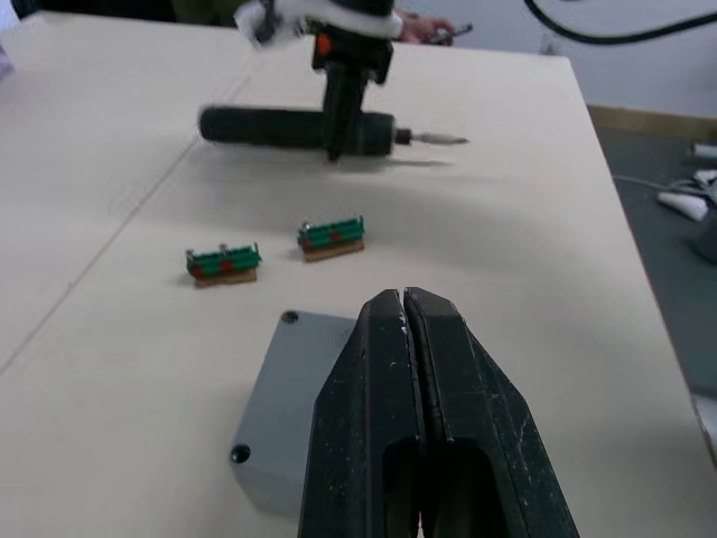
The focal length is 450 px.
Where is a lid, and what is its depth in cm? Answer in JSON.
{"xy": [300, 387], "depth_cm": 18.7}
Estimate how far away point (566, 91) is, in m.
0.537
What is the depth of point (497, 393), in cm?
6.4
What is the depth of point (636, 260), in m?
0.330
